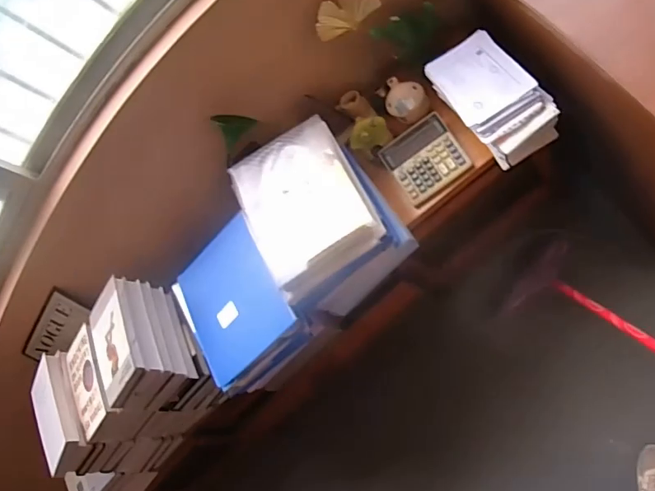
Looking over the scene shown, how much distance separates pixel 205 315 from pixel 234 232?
192 mm

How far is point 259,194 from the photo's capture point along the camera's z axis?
106.4 cm

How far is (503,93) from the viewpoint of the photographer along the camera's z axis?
3.078ft

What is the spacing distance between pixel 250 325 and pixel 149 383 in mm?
263

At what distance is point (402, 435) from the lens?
2.018 metres

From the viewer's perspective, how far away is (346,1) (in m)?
0.993

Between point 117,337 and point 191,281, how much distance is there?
8.74 inches

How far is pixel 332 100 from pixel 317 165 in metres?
0.258

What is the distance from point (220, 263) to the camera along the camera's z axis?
1.138m

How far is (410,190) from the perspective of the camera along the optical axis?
3.631 ft

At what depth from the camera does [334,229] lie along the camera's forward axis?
3.146ft

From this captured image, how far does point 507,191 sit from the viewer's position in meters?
1.299

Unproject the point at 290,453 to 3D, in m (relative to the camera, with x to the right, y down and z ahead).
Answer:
(-0.205, 0.890, 2.105)

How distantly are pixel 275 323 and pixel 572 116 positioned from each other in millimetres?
740

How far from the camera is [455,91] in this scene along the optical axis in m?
0.999

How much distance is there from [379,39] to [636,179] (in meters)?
0.654

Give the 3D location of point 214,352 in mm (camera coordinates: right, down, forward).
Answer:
(-257, 219, 1083)

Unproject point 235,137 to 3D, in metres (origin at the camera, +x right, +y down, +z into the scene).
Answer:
(-0.234, -0.258, 1.196)
